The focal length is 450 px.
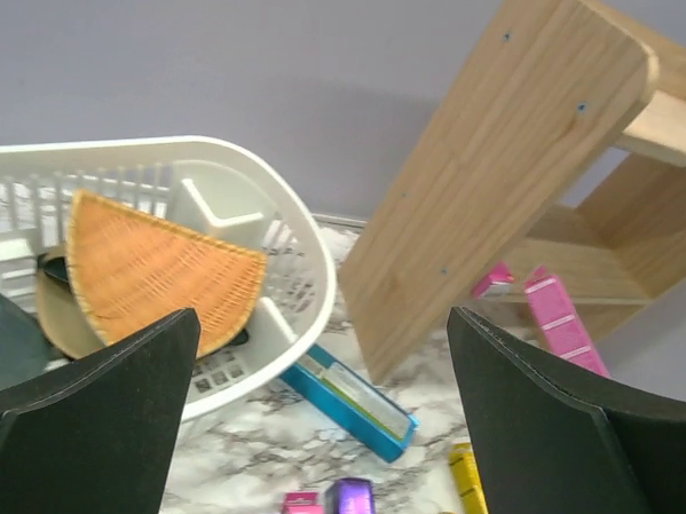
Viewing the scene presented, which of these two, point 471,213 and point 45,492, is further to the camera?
point 471,213

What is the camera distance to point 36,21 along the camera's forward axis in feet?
1.685

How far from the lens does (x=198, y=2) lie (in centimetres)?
53.8

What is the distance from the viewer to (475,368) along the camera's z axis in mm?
121

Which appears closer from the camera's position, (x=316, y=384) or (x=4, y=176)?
(x=4, y=176)

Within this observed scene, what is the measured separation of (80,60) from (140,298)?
318 millimetres

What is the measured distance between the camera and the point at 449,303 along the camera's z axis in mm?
500

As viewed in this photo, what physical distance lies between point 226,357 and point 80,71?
408mm

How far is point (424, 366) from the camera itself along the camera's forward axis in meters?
0.685

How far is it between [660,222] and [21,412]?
0.796m

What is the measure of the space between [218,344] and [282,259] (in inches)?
10.51

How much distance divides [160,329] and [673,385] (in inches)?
34.52

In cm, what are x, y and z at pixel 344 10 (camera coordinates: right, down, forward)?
(0.1, -32.1, 58.4)

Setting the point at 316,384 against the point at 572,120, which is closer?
the point at 572,120

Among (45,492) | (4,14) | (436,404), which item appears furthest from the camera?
(436,404)

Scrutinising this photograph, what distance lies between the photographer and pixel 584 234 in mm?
727

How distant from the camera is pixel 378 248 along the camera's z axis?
2.067 ft

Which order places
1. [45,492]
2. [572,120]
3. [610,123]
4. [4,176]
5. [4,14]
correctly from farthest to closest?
[4,14] → [4,176] → [572,120] → [610,123] → [45,492]

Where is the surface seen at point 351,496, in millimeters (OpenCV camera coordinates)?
(8, 248, 458)

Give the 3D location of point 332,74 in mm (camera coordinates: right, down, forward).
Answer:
(-15, -263, 648)

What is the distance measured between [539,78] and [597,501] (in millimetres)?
425

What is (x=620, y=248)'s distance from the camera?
2.343 feet

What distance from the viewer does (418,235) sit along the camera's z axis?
1.816ft
